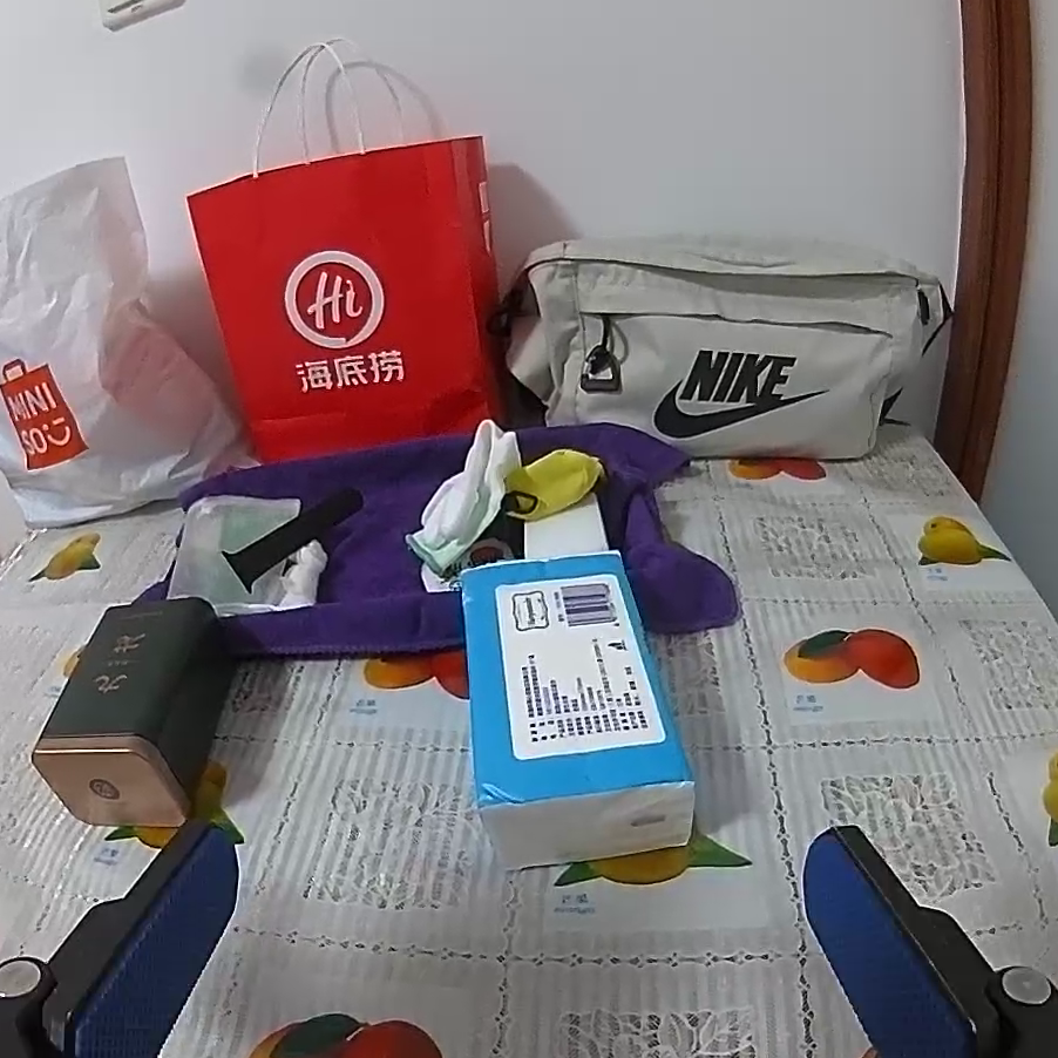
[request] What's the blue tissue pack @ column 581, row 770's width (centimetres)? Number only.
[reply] 8.7
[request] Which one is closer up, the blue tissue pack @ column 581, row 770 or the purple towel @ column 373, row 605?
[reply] blue tissue pack
